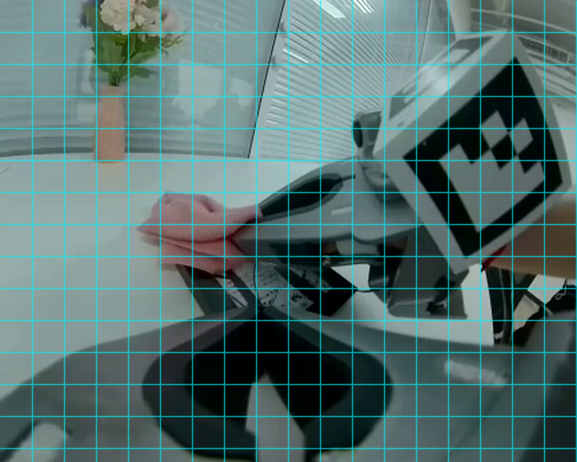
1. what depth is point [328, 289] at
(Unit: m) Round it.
0.17 meters.
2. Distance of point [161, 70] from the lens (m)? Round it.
0.28 meters.
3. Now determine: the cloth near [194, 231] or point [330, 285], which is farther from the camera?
Point [330, 285].
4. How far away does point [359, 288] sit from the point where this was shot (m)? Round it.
0.20 meters.
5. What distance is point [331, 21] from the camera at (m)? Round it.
0.45 meters.
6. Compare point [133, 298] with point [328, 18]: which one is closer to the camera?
Point [133, 298].
